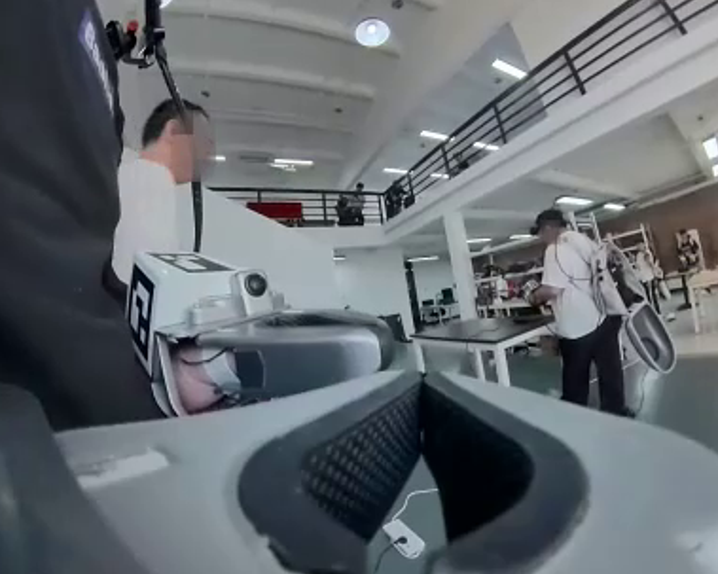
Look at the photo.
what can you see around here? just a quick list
people, a dark-topped table, railings, ceiling lights, a white power strip, a gripper with a small camera
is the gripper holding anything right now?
no, nothing
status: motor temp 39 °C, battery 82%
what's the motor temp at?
39 °C
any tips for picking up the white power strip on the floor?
grip it by its plastic body rather than pulling on the cord, and keep the cable from snagging.
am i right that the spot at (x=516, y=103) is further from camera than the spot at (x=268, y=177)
No.
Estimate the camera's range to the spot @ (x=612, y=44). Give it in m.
Around 1.50 m.
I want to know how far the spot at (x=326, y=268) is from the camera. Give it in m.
Around 4.65 m.
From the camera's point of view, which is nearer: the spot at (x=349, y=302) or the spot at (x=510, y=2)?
The spot at (x=510, y=2).
